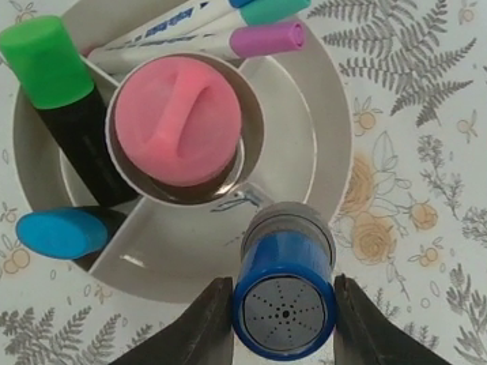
- width of the green cap at x=40, y=52 in scene: 25 mm.
- the green cap at x=40, y=52 distance to camera: 207 mm.
